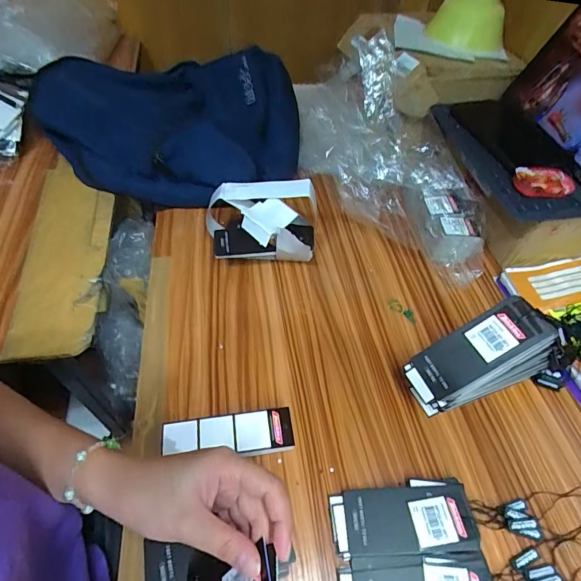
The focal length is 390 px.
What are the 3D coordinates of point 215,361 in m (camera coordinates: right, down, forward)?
(-0.085, 0.080, 0.440)

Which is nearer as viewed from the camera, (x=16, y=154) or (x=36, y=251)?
(x=36, y=251)

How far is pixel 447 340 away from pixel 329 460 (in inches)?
6.52

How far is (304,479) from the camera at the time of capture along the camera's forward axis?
1.201 ft

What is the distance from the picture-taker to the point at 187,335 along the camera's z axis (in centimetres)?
45.3

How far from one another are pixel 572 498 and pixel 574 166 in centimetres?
39.5

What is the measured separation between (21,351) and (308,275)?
0.345 m

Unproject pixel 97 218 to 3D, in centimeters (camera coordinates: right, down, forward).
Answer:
(-27.5, -10.3, 55.7)

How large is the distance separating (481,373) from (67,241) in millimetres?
531

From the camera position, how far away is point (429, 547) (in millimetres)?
326

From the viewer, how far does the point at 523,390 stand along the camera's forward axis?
1.422 ft

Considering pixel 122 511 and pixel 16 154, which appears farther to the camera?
pixel 16 154

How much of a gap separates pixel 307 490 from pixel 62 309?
351mm

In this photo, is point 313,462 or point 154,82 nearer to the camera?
point 313,462

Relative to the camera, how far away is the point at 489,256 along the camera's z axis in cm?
53.2

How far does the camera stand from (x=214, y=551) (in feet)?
0.782

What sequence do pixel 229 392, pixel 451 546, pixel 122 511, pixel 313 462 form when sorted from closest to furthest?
pixel 122 511
pixel 451 546
pixel 313 462
pixel 229 392

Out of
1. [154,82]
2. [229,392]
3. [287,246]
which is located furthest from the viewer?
[154,82]

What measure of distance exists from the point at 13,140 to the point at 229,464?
0.649 meters

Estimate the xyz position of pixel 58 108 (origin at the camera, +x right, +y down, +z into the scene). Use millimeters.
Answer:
(-390, -307, 655)

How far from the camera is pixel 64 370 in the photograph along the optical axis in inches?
22.99

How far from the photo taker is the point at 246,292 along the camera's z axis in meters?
0.498

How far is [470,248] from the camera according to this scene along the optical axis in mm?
518
